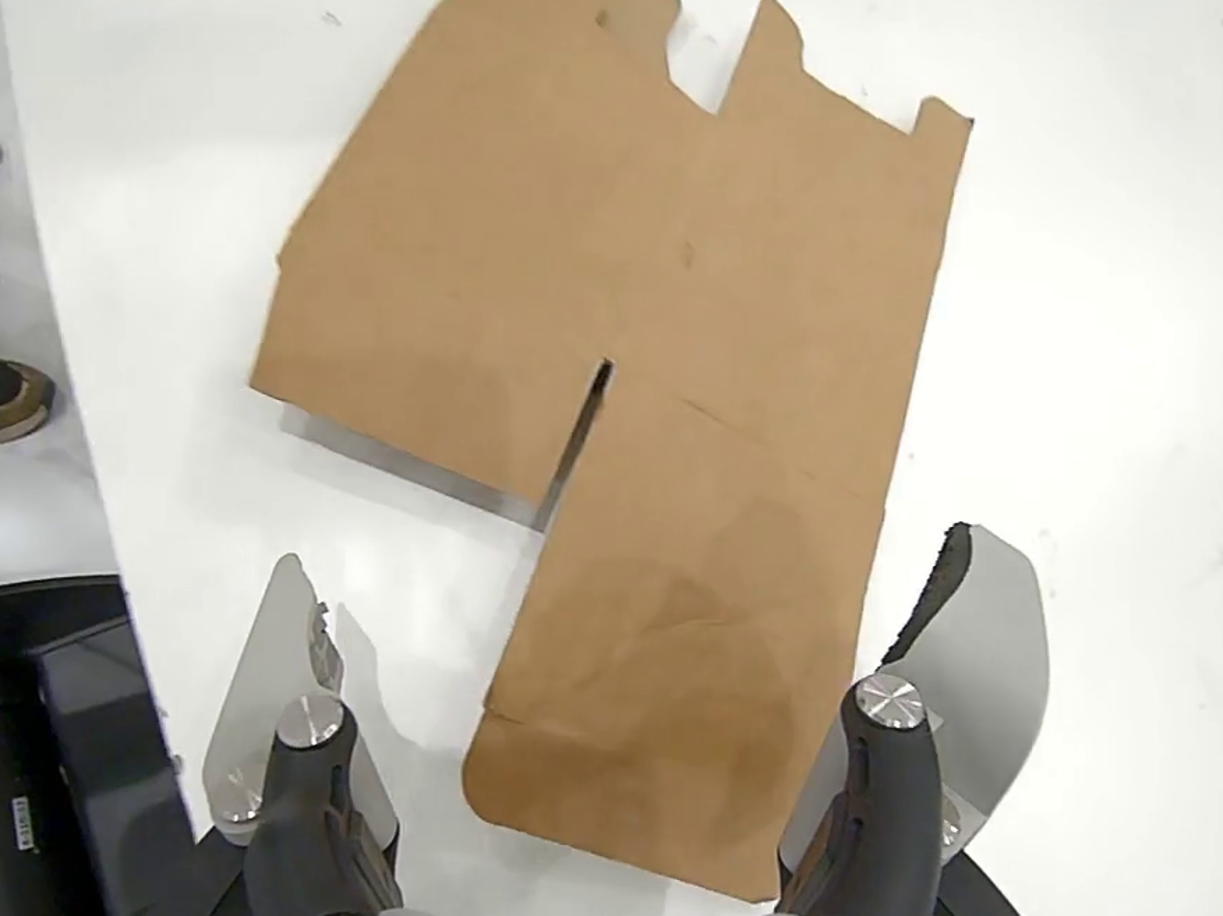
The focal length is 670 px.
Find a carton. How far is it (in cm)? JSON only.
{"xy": [671, 223], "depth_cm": 17.9}
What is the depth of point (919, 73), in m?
0.225
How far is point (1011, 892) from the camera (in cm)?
15.9
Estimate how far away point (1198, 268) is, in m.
0.222
